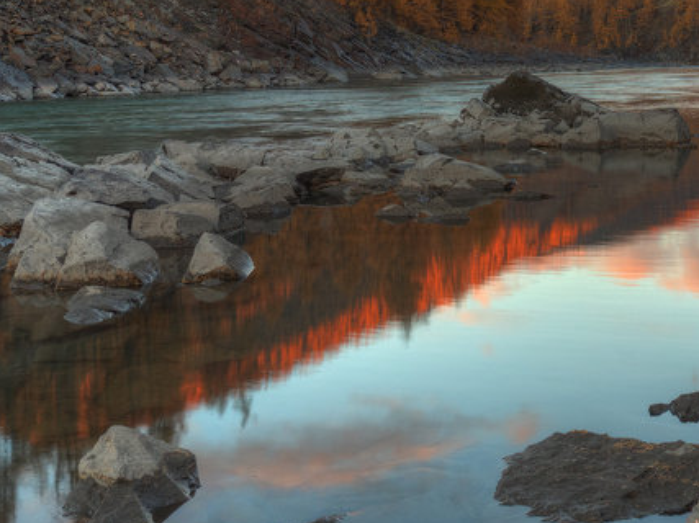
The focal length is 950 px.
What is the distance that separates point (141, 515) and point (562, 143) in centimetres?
1972

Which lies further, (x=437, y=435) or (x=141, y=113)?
(x=141, y=113)

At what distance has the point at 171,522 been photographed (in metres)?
5.56

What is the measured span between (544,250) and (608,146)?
12.2 meters

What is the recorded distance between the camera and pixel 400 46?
72.7 metres

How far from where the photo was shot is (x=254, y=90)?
51109 millimetres

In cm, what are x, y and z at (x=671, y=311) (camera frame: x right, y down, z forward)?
(332, 50, 958)

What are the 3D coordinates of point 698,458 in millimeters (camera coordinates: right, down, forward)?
(2129, 1186, 5731)

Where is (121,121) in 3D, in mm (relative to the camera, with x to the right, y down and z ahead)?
(-7700, -4916, 33458)

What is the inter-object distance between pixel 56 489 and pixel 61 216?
6209 mm

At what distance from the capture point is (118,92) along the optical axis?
48.5m

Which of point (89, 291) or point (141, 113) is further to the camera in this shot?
point (141, 113)

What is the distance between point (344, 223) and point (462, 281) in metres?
4.01

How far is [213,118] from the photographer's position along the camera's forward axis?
1360 inches

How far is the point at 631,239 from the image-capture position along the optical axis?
1306 centimetres

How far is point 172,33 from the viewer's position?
54676 mm

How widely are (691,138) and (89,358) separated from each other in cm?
1970

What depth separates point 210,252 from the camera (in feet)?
36.8

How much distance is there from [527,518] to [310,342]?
3.91 meters

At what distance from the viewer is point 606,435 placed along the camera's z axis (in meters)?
6.33

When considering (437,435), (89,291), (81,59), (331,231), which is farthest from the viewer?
(81,59)

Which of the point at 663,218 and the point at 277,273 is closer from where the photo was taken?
the point at 277,273

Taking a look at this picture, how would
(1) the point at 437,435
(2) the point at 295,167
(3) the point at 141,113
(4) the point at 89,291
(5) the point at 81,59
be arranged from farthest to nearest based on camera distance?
(5) the point at 81,59
(3) the point at 141,113
(2) the point at 295,167
(4) the point at 89,291
(1) the point at 437,435
